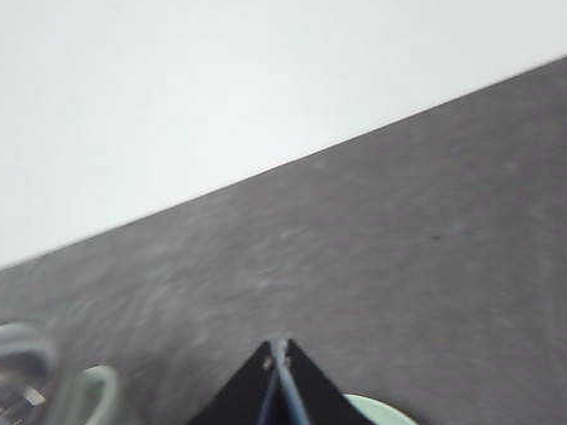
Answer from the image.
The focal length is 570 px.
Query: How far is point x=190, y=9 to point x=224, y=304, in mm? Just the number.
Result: 391
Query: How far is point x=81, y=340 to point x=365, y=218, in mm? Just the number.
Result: 371
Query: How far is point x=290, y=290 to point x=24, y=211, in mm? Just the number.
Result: 585
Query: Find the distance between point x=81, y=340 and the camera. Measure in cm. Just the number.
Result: 68.5
